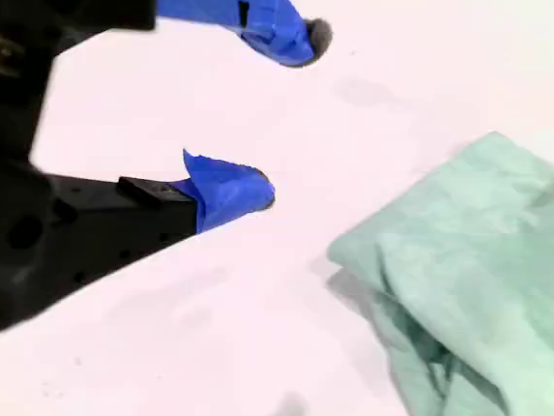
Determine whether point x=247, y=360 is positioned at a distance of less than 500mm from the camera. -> Yes
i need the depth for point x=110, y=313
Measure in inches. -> Roughly 13in.
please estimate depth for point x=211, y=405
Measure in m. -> It's about 0.25m away.
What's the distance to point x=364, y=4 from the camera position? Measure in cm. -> Close to 43cm.
